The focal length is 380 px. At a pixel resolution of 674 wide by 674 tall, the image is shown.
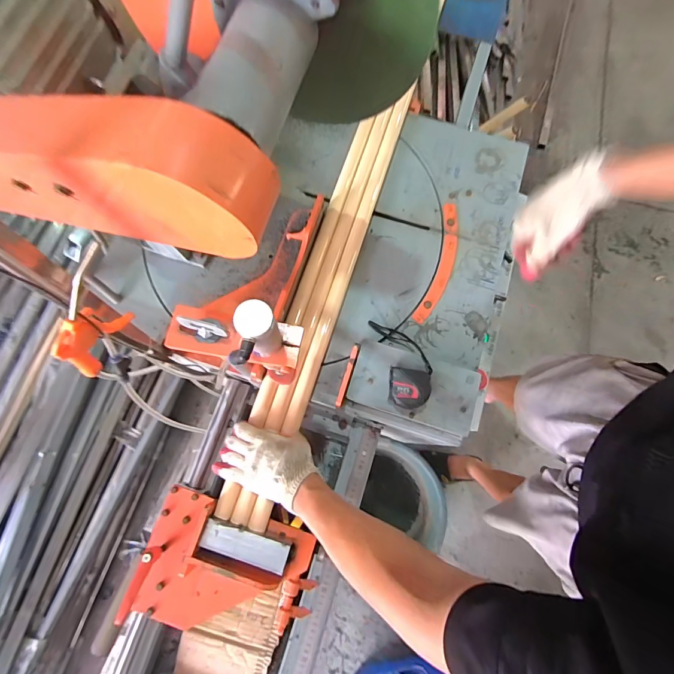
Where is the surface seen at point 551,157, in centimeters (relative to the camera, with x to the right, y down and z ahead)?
(91.3, -76.5, 163.3)

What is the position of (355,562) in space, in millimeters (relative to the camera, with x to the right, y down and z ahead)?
(18, 219, 372)

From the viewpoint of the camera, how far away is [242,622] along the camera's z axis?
624 millimetres

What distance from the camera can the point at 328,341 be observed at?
0.662 metres

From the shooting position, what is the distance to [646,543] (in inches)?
9.91

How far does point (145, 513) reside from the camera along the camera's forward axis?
1308mm

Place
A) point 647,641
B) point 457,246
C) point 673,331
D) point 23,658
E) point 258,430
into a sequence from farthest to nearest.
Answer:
point 673,331 → point 23,658 → point 457,246 → point 258,430 → point 647,641

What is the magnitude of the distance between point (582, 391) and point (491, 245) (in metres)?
0.308

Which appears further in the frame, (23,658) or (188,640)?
(23,658)

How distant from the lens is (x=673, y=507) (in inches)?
9.91

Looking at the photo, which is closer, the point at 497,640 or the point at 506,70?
the point at 497,640

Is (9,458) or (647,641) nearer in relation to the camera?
(647,641)

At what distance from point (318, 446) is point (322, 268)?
33.6 cm

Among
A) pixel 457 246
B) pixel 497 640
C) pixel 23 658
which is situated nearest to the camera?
pixel 497 640

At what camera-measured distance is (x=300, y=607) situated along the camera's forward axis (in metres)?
0.606

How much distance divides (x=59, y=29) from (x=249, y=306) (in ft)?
1.604

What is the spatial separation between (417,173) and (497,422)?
91.5 centimetres

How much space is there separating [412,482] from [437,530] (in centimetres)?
17.2

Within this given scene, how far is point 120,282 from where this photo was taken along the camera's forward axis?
2.336 feet

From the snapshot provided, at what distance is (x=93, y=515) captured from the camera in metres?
1.256

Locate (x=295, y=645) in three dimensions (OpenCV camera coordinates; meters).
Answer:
(-0.064, 0.483, 0.601)

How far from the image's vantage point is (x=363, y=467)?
2.232 feet

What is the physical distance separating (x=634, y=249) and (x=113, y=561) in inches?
88.28
